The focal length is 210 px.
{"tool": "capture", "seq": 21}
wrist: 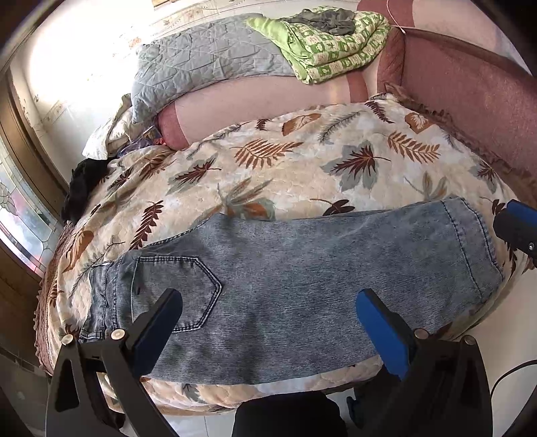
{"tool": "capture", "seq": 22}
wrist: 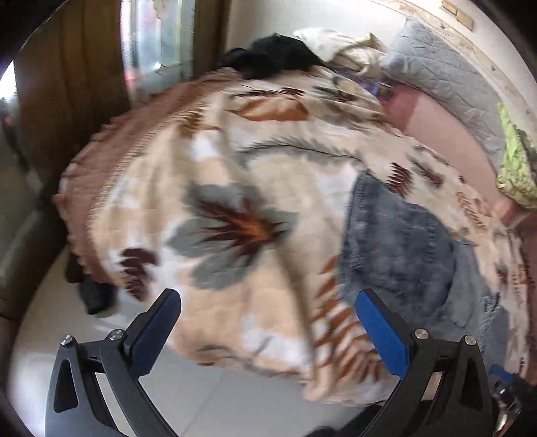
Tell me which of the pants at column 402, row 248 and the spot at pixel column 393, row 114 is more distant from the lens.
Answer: the spot at pixel column 393, row 114
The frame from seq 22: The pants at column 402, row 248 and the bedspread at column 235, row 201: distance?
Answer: 7.2 inches
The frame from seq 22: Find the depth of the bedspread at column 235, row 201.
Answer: 7.8 inches
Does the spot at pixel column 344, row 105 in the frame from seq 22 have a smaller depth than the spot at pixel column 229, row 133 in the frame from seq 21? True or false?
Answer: true
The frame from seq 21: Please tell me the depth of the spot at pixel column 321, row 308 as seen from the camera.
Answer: 8.4 inches
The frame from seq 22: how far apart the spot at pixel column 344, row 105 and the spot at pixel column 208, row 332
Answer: 20.4 inches
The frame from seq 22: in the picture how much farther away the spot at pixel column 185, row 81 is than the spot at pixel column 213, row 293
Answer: 22.5 inches
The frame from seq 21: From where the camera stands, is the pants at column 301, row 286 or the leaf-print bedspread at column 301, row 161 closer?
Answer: the pants
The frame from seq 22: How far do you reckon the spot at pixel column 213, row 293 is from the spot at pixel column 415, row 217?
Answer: 9.5 inches
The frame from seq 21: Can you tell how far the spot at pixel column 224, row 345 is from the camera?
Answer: 8.0 inches
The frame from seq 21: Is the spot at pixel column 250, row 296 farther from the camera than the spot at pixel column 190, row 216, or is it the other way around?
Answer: the spot at pixel column 190, row 216
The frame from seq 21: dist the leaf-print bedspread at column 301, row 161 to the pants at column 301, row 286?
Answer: 10.9 inches
